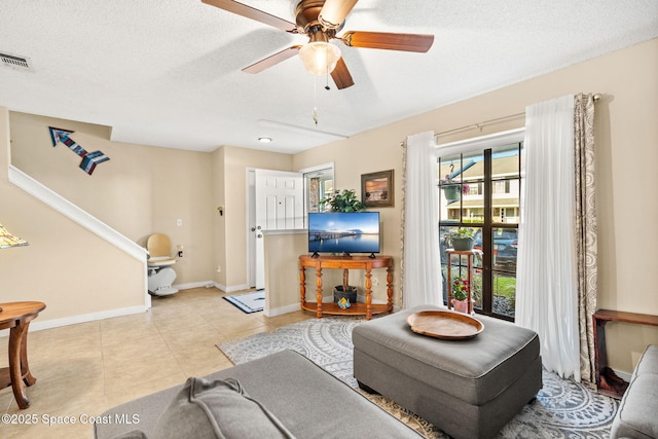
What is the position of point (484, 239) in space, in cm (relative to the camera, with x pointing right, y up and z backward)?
(163, -20, -317)

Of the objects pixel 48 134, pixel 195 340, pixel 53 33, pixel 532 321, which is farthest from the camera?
pixel 48 134

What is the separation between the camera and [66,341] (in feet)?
10.00

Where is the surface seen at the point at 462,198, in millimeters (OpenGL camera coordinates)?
(1484, 229, -3387)

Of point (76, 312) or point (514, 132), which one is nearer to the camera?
point (514, 132)

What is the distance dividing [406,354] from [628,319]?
158cm

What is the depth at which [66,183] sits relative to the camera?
4.23 meters

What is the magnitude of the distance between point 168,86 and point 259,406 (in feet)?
9.29

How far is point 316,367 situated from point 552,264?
209cm

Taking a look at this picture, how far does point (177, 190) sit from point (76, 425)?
12.8 feet

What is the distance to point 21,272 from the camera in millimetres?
3299

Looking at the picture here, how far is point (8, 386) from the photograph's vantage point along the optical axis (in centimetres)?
205

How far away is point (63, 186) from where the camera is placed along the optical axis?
13.8 feet

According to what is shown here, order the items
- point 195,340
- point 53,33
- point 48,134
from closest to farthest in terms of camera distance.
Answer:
point 53,33 → point 195,340 → point 48,134

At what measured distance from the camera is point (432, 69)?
2459 millimetres

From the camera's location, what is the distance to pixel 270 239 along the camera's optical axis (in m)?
3.79

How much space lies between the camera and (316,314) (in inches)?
149

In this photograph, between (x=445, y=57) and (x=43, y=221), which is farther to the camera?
(x=43, y=221)

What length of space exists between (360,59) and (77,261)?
3877 millimetres

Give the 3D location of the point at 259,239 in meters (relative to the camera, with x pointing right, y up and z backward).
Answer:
(-1.19, -0.34, -5.22)

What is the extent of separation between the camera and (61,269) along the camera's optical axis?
351 centimetres

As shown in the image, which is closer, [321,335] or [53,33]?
[53,33]

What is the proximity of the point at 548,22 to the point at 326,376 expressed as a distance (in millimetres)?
2393
